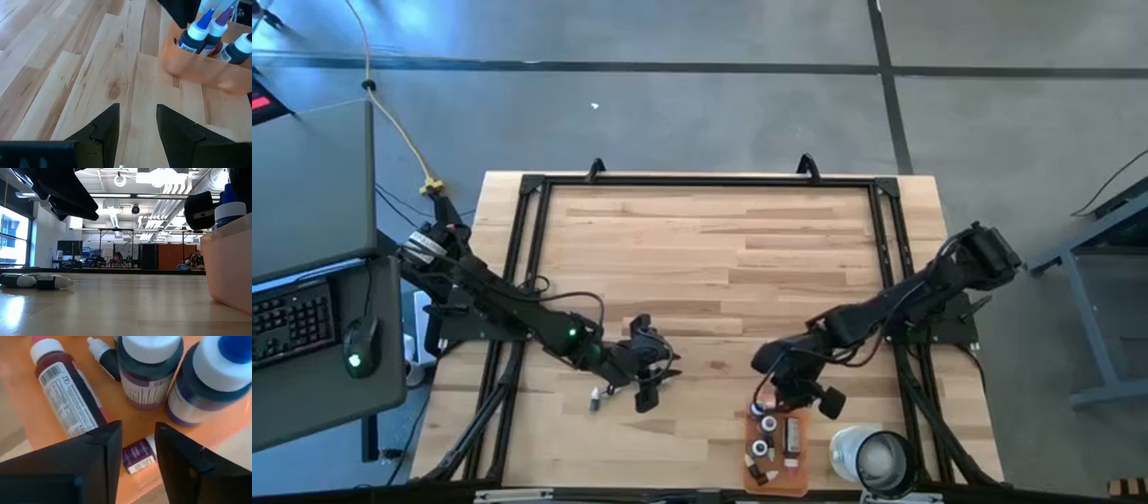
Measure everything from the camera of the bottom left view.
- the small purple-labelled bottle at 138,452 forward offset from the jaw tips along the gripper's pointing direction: 2.9 cm
